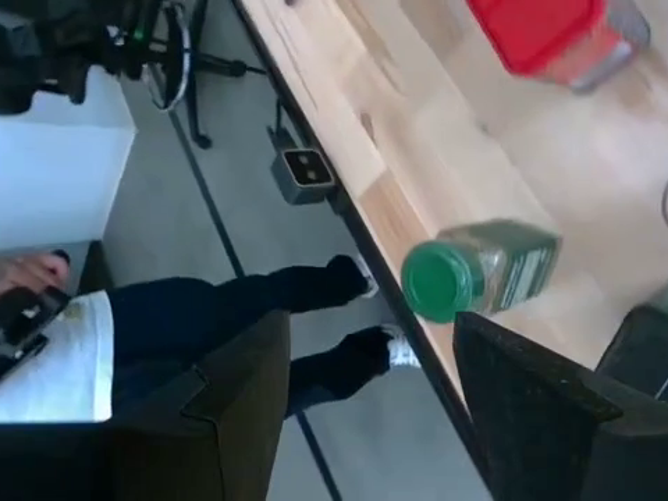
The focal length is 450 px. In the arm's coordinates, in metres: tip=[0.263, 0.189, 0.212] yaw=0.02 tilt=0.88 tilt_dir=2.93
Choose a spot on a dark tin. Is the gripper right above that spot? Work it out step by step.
Dark tin: pixel (665, 341)
Where the gripper would land: (655, 239)
Offset right in the picture ≈ 0.028 m
Offset up in the picture ≈ -0.032 m
Picture right, in the arm's axes = (cos(yaw), sin(yaw)) = (cos(0.02), sin(0.02)) = (1.000, 0.020)
Picture up, in the arm's axes = (-sin(yaw), cos(yaw)) = (-0.020, 1.000)
Move = offset right * picture right + offset up * picture up = 0.028 * (1.000, 0.020) + (-0.032) * (-0.020, 1.000) = (0.029, -0.031) m
Target = tip + move = (0.263, 0.189) + (0.029, -0.031) = (0.292, 0.158) m
Length of the move = sqrt(0.029^2 + (-0.031)^2) = 0.042 m
Lined up (within 0.02 m)? 0.042 >= 0.02, so no
